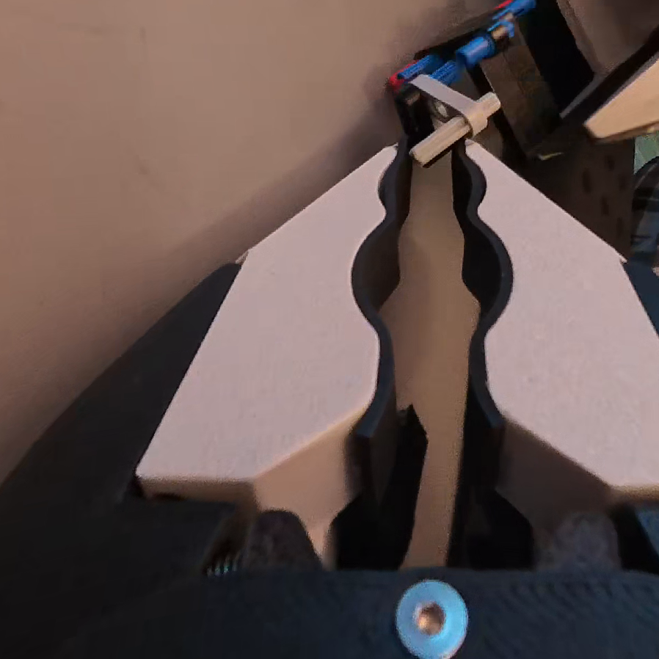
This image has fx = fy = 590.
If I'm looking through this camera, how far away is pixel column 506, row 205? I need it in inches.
4.0
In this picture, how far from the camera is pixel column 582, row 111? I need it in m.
0.150
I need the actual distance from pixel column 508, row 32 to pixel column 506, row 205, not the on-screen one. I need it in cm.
6.3
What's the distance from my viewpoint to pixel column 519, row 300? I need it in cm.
8.4
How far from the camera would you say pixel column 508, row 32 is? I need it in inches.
5.3
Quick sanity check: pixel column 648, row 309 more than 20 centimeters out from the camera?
Nope
